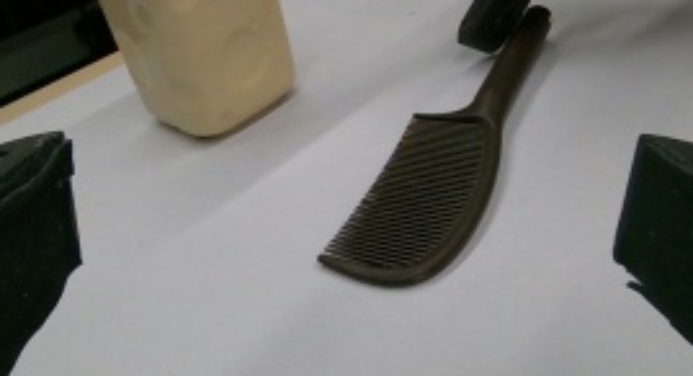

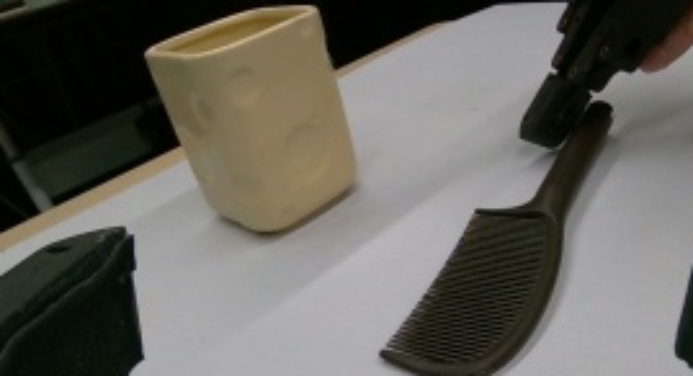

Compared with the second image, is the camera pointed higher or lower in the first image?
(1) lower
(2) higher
1
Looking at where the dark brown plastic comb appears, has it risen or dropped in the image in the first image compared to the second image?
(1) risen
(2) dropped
1
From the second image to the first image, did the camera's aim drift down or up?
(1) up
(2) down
2
